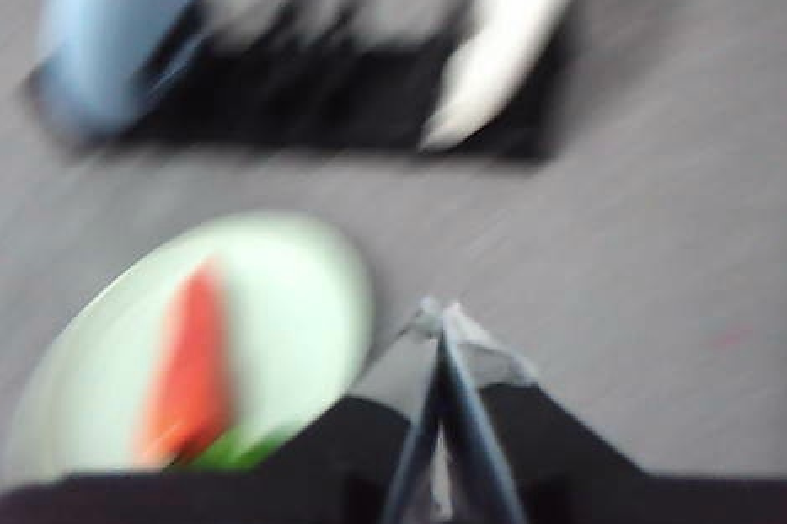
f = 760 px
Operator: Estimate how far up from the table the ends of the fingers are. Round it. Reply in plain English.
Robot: The fingertips are 28 cm off the table.
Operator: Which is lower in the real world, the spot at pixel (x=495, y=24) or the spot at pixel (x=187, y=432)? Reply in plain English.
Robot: Of the spot at pixel (x=495, y=24) and the spot at pixel (x=187, y=432), the spot at pixel (x=187, y=432) is lower.
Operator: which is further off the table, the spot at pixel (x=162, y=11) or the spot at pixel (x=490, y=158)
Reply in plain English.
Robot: Of the spot at pixel (x=162, y=11) and the spot at pixel (x=490, y=158), the spot at pixel (x=162, y=11) is higher.
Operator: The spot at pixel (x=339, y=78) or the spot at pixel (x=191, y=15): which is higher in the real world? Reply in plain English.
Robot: Of the spot at pixel (x=339, y=78) and the spot at pixel (x=191, y=15), the spot at pixel (x=191, y=15) is higher.
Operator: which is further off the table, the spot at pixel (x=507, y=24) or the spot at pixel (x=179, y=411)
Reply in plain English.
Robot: Of the spot at pixel (x=507, y=24) and the spot at pixel (x=179, y=411), the spot at pixel (x=507, y=24) is higher.
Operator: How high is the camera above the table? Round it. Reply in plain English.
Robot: The camera is 39 cm above the table.
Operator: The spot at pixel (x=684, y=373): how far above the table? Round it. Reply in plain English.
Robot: Relative to the table, the height of the spot at pixel (x=684, y=373) is 0 cm.
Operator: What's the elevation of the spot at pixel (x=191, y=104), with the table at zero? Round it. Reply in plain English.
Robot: Measured up from the table, the spot at pixel (x=191, y=104) is at 2 cm.
